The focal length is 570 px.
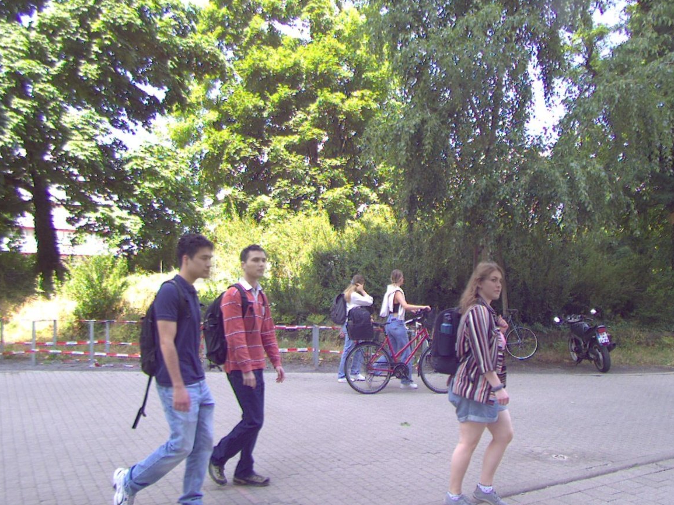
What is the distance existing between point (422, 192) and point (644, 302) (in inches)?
332

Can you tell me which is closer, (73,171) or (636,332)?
(636,332)

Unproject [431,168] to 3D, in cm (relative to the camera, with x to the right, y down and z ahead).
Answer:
(176, -150, 1086)

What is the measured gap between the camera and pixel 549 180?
9949 mm

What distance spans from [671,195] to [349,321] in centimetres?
1120

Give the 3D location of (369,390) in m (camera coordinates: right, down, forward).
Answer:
(0.45, 1.89, 8.06)

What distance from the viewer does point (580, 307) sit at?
14753 millimetres

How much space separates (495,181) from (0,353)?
9592 mm

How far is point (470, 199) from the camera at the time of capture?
33.5 feet

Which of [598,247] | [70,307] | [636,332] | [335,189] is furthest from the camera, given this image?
[335,189]

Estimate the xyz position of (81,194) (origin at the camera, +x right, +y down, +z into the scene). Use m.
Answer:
(-6.69, -1.45, 15.22)

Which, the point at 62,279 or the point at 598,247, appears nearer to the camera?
the point at 62,279

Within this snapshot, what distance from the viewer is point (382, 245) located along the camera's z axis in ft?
51.6

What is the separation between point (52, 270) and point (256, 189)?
33.4 ft

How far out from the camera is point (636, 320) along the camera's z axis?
14809 mm

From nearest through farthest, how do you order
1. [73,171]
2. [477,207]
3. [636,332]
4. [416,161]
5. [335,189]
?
[416,161]
[477,207]
[636,332]
[73,171]
[335,189]

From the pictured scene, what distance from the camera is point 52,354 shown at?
34.7 ft

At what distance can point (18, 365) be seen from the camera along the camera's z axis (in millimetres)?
9237

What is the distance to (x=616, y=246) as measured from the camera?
15.6 meters

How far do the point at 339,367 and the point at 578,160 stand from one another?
5199 mm

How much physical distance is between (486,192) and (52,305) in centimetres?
1019

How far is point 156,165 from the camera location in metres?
15.4
